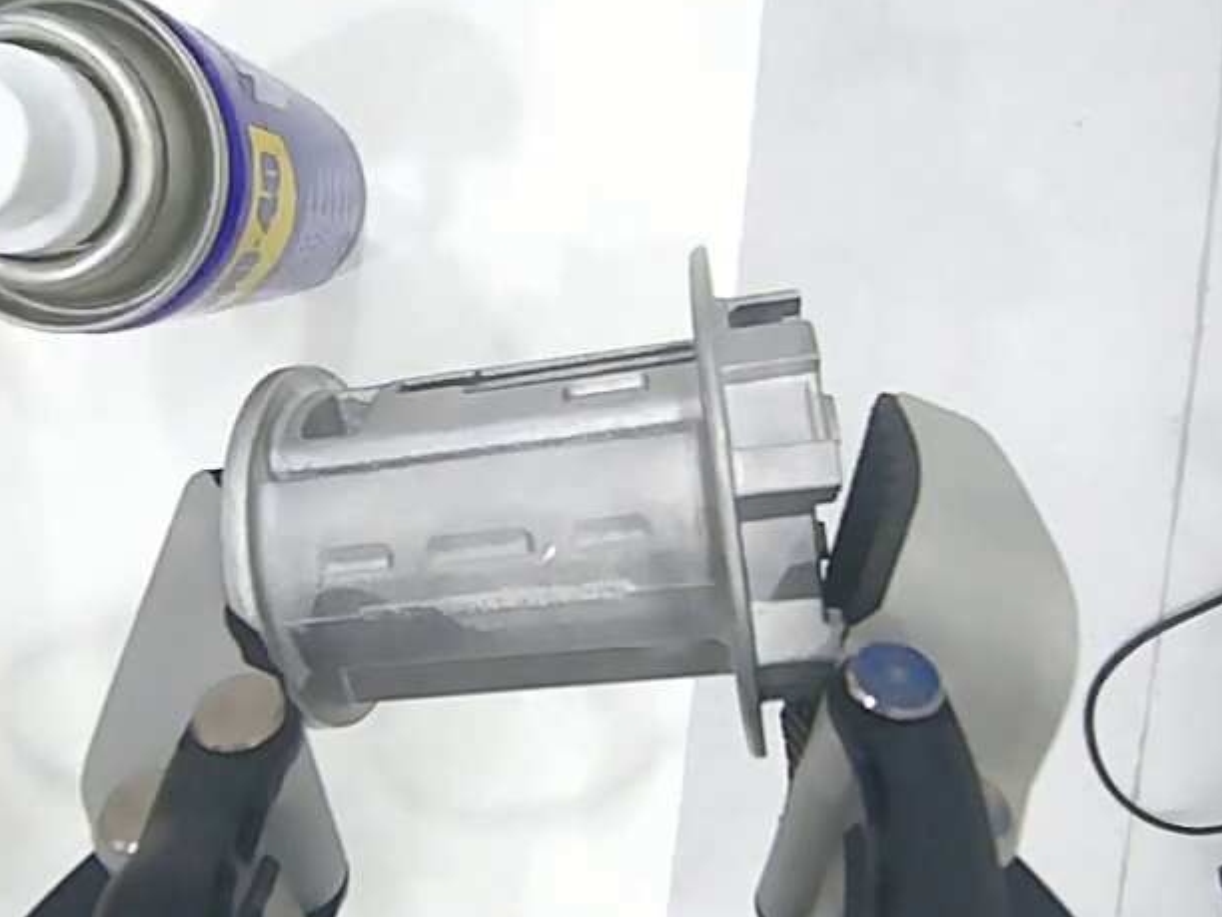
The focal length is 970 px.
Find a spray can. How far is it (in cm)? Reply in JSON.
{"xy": [140, 158], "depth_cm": 11.7}
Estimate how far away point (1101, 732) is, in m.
0.85
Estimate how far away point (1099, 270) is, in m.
0.77
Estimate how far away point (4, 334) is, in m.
0.22
